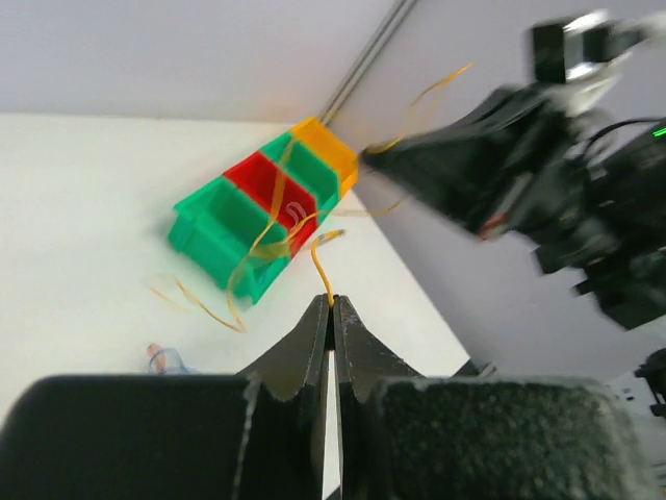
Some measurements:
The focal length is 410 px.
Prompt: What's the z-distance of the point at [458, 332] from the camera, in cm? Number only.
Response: 95.8

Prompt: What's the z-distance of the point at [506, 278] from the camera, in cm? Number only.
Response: 86.2

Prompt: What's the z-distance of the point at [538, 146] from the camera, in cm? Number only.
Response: 25.4

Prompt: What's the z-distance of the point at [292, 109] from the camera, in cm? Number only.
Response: 98.3

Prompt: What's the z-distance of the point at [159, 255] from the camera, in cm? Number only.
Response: 60.1

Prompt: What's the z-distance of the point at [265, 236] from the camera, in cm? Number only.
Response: 68.4

